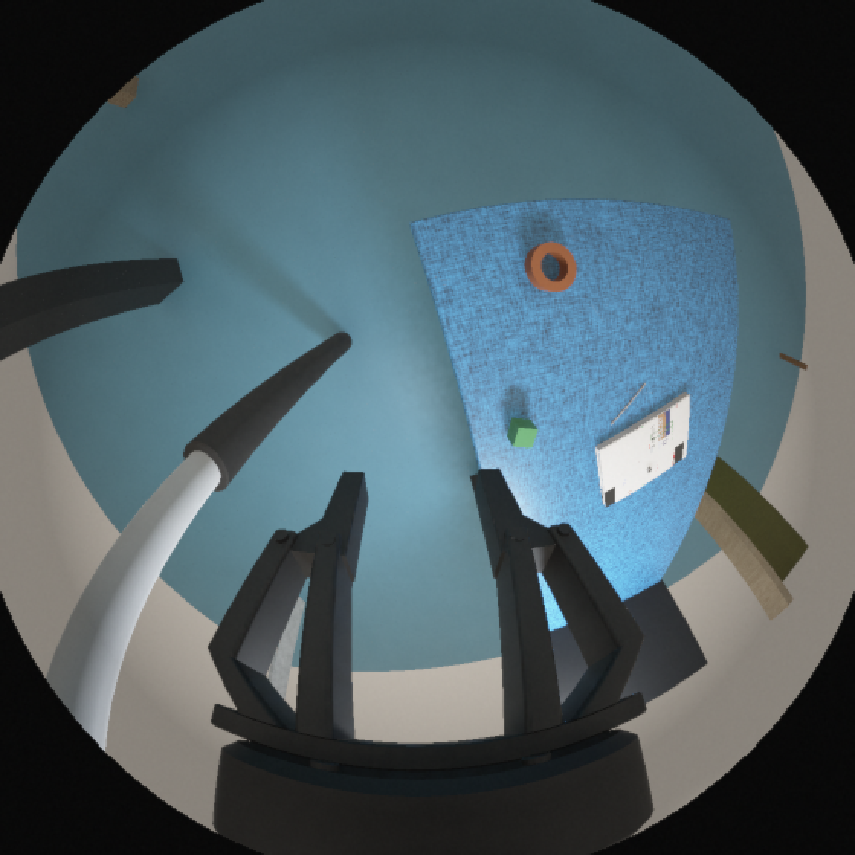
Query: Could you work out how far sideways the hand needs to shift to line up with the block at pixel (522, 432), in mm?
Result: right by 117 millimeters
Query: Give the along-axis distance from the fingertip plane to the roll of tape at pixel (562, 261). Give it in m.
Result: 0.21 meters
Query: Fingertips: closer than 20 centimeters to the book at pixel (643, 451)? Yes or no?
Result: no
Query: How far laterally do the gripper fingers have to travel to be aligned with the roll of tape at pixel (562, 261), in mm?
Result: right by 150 millimeters
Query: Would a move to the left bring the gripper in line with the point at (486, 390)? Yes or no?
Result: no
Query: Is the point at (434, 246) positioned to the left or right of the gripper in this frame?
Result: right
